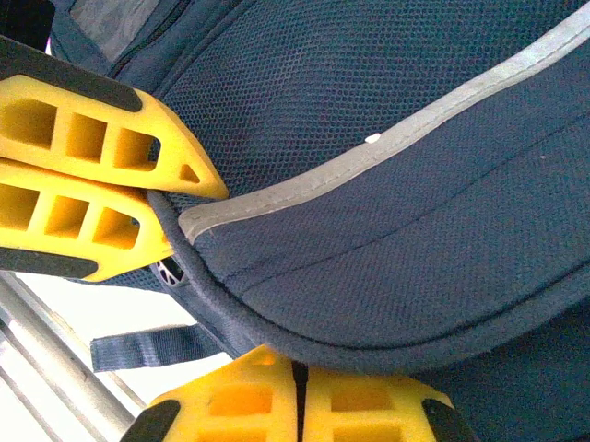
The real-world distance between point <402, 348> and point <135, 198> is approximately 7.8 cm.
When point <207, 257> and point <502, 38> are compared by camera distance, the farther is point <502, 38>.
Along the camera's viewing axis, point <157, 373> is 25.5 cm out.
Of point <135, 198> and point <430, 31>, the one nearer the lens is point <135, 198>.
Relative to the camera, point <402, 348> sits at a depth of 6.5 cm.
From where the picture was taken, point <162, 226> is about 9.8 cm away.
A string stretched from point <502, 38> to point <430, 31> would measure 2.3 cm.
